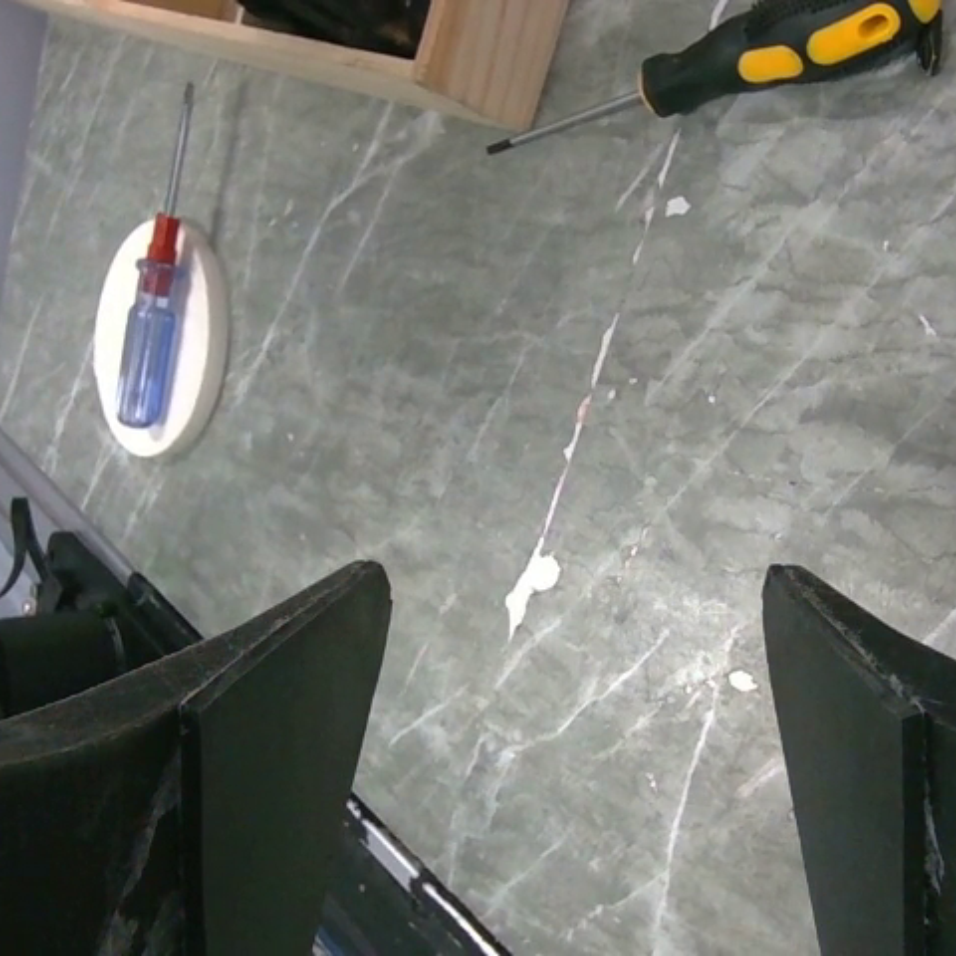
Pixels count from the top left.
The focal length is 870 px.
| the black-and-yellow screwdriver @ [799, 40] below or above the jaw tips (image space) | above |
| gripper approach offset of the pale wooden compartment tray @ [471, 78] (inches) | 7.2 |
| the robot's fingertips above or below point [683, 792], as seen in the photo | above |
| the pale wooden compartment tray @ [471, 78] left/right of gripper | left |
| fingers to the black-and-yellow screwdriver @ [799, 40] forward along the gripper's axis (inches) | 5.5 |
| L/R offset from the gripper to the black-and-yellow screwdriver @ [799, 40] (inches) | right by 2.1 |
